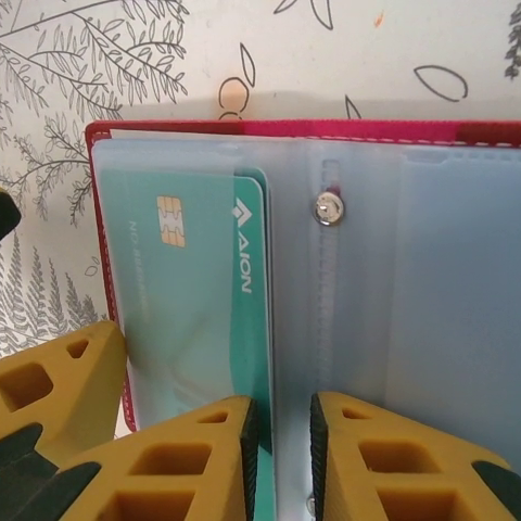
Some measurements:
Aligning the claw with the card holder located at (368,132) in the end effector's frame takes 15 mm right and 59 mm up.
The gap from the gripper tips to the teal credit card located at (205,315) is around 28 mm.
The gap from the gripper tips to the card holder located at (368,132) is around 61 mm.
